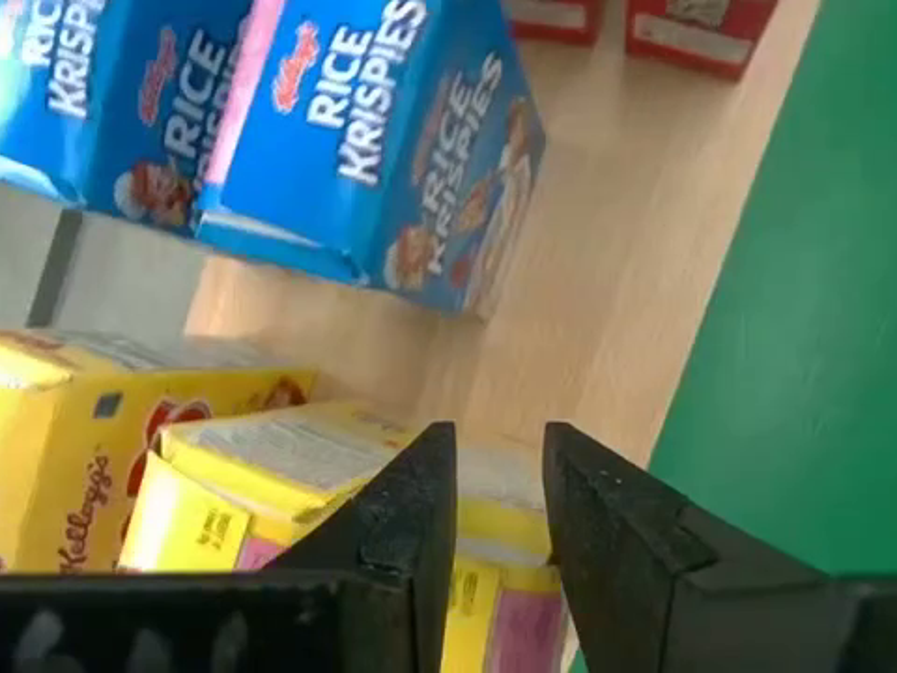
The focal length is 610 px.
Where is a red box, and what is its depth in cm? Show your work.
Location: (699, 34)
Opposite edges: (626, 39), (759, 39)
Apparent span = 759 − 626 = 133 px
Real span ≈ 4.3 cm
Depth = focal length × real span ÷ apparent span = 610 × 4.3 ÷ 133 = 19.7 cm
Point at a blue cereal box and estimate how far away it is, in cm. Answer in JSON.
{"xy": [380, 139], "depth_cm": 10.9}
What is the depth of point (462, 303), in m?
0.18
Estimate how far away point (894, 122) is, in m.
0.21
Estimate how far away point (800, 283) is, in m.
0.21
